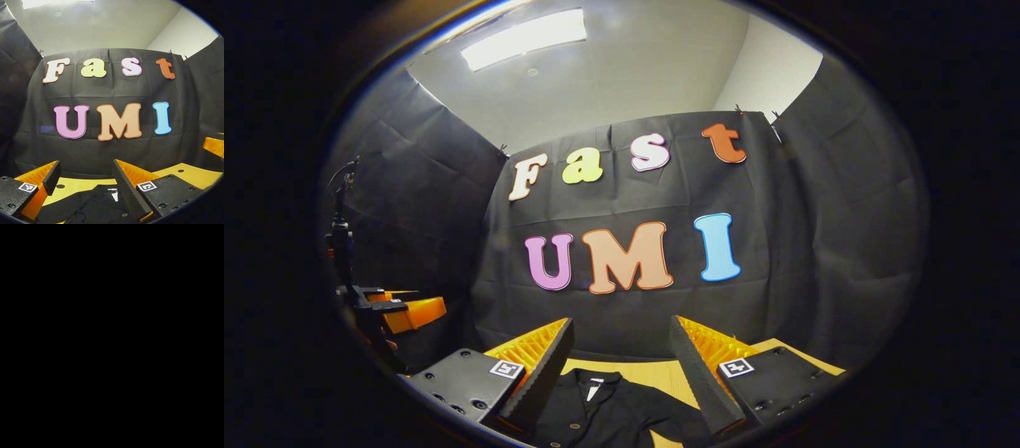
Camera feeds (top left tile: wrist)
Prompt: Say the depth of point (89,175). Use inches. Number only.
Response: 27.9

Prompt: Distance of point (37,116) relative to point (146,150) (inches)? Number only.
Response: 37.5

Prompt: Distance between point (54,152) and point (136,88) please
Use inches. Number only.
Response: 34.3

Prompt: How far apart, point to point, are point (89,175) and point (159,53) (inches)? Number only.
Response: 56.9

Prompt: When you look at this picture and think about how far things are from the camera, which would you say is nearer, point (159,53) or point (31,137)?
Response: point (31,137)

